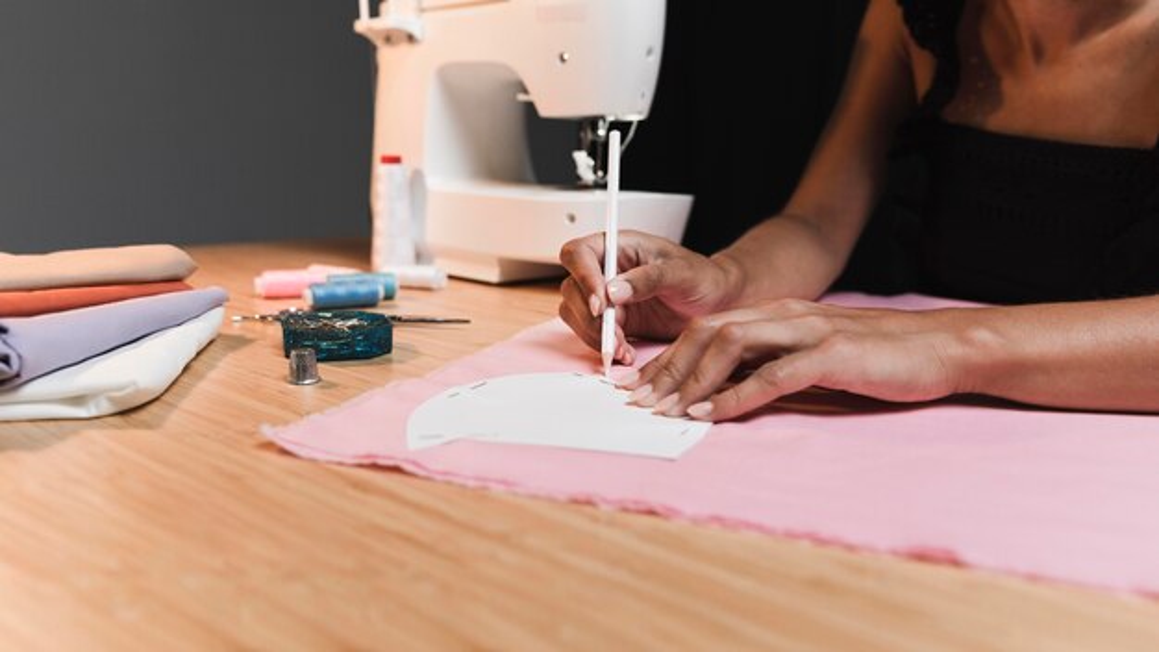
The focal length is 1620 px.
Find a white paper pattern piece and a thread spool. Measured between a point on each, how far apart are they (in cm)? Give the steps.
White paper pattern piece: at (552, 417), depth ≈ 78.0 cm
Thread spool: at (343, 295), depth ≈ 107.8 cm
Difference in the image plane ≈ 15.8 cm
Depth difference = 107.8 - 78.0 = 29.8 cm
Straight-line distance = √(difference in the image plane² + depth difference²) = √(15.8² + 29.8²) = 33.7 cm
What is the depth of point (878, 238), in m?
1.42
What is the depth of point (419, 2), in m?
1.26
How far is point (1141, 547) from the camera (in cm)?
63.6
